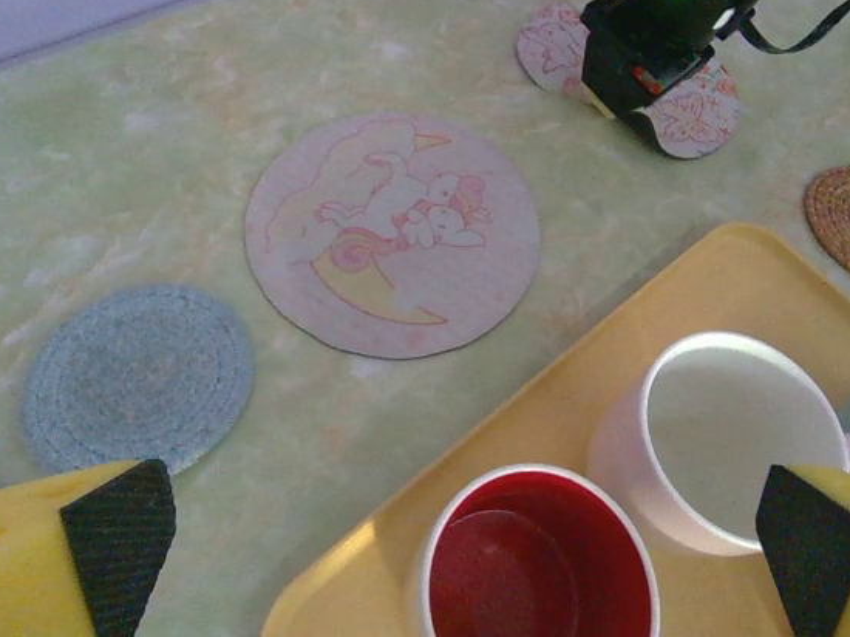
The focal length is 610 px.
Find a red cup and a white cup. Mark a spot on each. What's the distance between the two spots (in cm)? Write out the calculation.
Red cup: at (538, 560), depth ≈ 27.8 cm
White cup: at (727, 436), depth ≈ 27.9 cm
Gap across the image ≈ 10.4 cm
Depth gap = 27.9 − 27.8 = 0.1 cm
Straight-line distance = √(gap across the image² + depth gap²) = √(10.4² + 0.1²) = 10.4 cm
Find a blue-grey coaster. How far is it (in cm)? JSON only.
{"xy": [139, 374], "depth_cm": 30.1}
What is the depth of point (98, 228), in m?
0.345
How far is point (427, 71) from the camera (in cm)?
44.8
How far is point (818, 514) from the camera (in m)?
0.083
